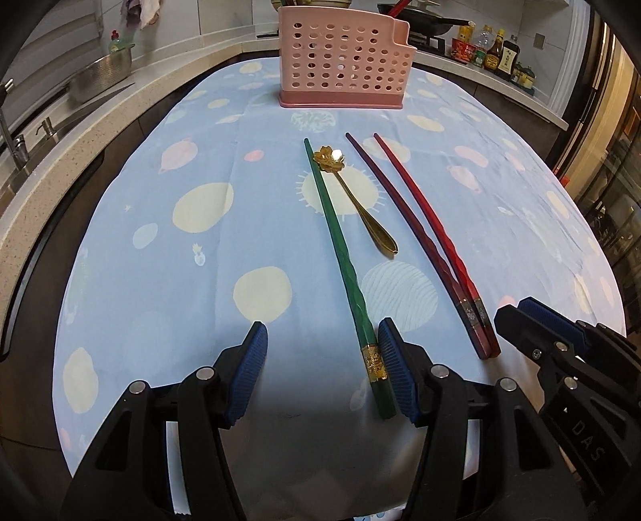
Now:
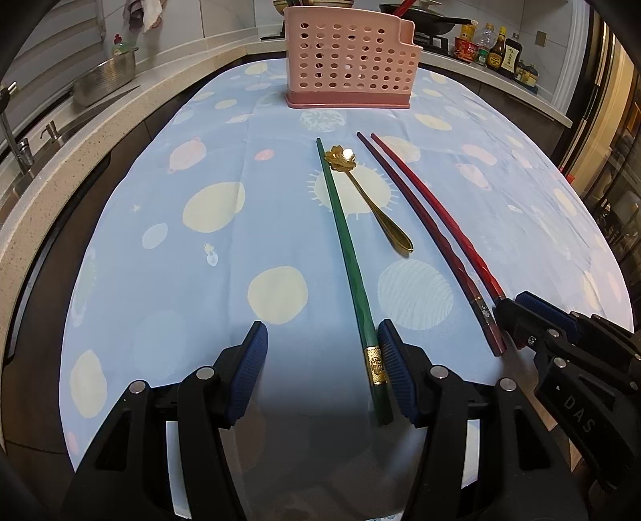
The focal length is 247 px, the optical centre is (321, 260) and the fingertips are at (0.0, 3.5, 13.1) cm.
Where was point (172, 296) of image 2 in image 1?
[161, 296]
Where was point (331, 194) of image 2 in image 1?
[322, 194]
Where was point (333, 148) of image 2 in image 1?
[322, 149]
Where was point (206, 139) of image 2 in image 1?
[197, 139]
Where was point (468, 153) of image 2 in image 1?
[460, 155]
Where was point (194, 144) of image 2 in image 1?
[185, 144]
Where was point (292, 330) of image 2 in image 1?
[276, 330]
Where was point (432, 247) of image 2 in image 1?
[418, 249]
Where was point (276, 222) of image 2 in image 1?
[263, 223]
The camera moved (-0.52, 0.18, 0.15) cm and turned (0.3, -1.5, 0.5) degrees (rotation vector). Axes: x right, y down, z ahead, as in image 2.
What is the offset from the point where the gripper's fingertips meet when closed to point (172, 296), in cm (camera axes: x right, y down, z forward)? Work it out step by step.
Same point in image 1: (161, 296)
Lens distortion: too large to triangulate
Depth: about 13.1 cm
Right of the camera: about -9.1 cm
Down from the camera: about 2.3 cm
From the fingertips = (right, down, depth) - fingertips = (-9.1, 2.3, 13.1) - (0.0, 3.5, 13.1) = (-9.1, -1.2, 0.0) cm
Between the fingers? no
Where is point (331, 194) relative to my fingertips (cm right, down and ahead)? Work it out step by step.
Same point in image 1: (322, 194)
Lens distortion: small
With the camera's turn undone = (322, 194) rotated by (-0.3, 1.5, -0.5) degrees = (328, 195)
Shift in x = 328 - 331 = -3 px, too small to triangulate
Depth: about 18.2 cm
Right of the camera: about 0.8 cm
Down from the camera: about -5.0 cm
From the fingertips = (right, down, depth) - fingertips = (0.8, -5.0, 18.2) - (0.0, 3.5, 13.1) = (0.8, -8.5, 5.1) cm
Between the fingers? no
